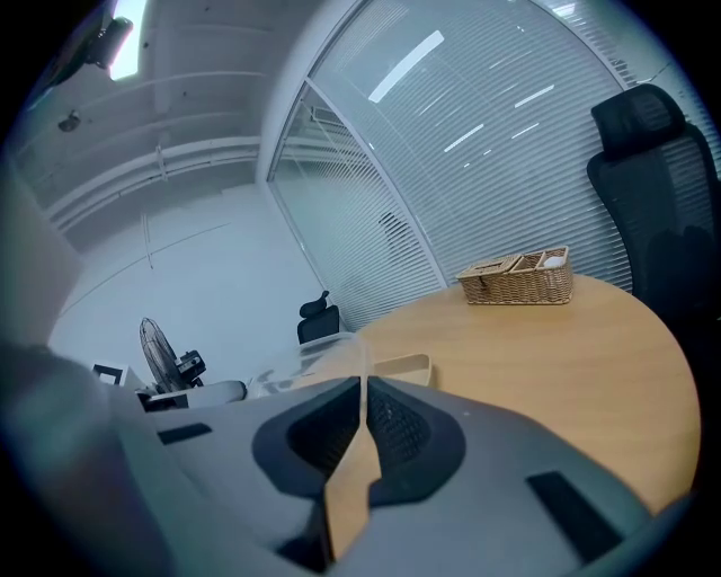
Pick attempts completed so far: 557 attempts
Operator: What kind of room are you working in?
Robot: Office
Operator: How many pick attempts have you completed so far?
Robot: I have completed 557 pick attempts so far.
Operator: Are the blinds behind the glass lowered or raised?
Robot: They are lowered
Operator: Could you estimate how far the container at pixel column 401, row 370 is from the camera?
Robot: The camera is 38.1 centimetres from the container at pixel column 401, row 370.
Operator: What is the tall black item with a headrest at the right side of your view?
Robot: Chair
